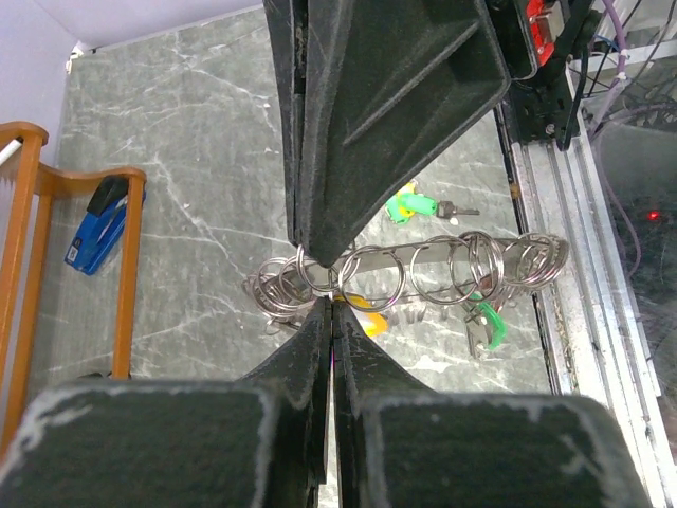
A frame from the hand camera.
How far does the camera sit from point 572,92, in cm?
About 52.6cm from the camera.

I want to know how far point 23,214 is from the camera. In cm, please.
46.9cm, roughly.

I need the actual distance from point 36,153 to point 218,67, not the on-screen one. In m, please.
My estimate is 0.307m.

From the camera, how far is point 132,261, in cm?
Around 59.8cm.

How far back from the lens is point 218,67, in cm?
Roughly 67.7cm.

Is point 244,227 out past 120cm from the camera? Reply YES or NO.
NO

